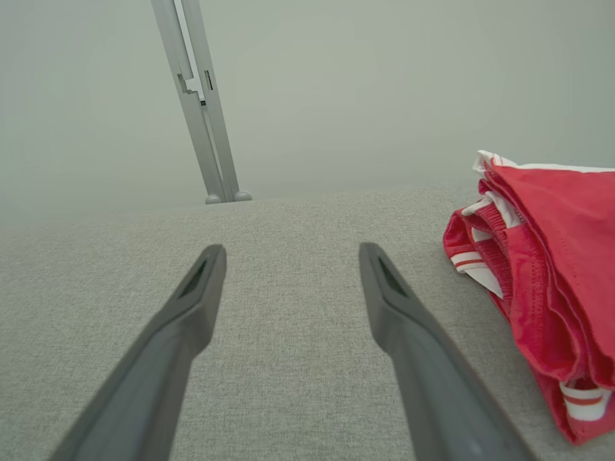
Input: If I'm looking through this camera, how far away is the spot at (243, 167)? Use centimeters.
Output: 73.6cm
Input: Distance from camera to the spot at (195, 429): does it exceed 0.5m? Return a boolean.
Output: false
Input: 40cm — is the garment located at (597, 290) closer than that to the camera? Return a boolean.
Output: true
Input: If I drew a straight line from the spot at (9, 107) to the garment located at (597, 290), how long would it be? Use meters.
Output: 0.956m
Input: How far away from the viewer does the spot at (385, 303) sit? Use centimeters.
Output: 8.6cm
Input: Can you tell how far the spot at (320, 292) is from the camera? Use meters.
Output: 0.282m
